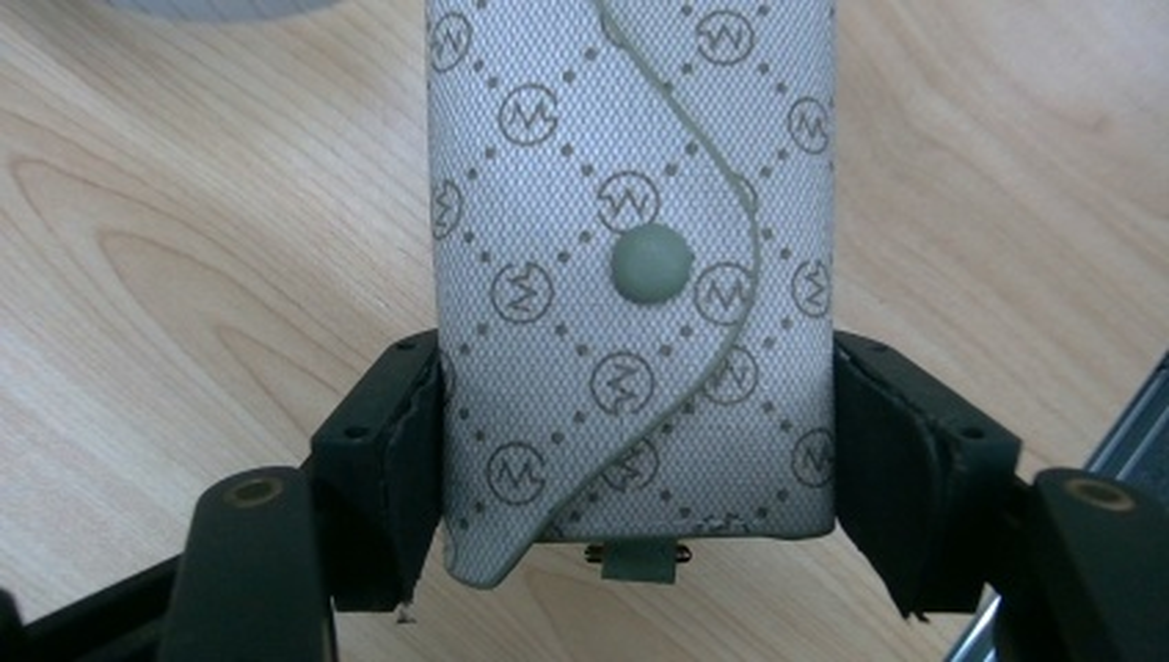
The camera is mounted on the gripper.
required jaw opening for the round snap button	1.1 centimetres
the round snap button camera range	7.9 centimetres
